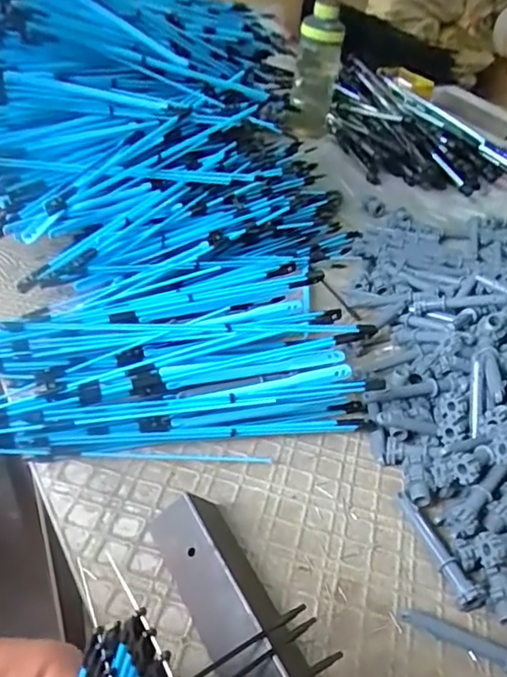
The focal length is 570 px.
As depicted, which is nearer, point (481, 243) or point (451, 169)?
point (481, 243)

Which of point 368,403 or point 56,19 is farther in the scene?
point 56,19

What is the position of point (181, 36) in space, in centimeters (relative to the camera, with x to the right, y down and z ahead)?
(-7.0, -29.8, 61.5)

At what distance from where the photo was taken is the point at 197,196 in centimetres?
60.0

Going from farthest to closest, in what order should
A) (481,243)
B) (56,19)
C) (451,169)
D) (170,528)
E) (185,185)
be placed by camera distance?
(451,169), (481,243), (185,185), (56,19), (170,528)

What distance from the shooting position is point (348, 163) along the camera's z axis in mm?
976

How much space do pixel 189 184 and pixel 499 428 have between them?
14.96 inches

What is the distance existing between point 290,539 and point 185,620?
0.09 metres

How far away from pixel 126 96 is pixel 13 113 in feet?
0.35

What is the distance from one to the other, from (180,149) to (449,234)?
0.39m

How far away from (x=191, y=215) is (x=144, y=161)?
0.07 meters

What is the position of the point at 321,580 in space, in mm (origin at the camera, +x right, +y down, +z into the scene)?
(44, 157, 354)

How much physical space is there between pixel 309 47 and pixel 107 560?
85.9 cm

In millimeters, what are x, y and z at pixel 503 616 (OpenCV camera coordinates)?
(158, 176, 335)

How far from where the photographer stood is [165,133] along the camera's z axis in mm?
605

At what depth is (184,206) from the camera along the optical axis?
0.59m

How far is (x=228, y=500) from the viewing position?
39.7 cm

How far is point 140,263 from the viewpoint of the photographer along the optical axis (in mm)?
557

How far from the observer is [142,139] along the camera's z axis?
58.0 centimetres

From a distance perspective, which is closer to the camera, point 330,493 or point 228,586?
point 228,586

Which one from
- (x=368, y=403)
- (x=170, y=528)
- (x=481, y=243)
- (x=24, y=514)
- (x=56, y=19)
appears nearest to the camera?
(x=170, y=528)

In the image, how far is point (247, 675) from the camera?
11.17 inches

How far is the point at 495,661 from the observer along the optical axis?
1.045 feet
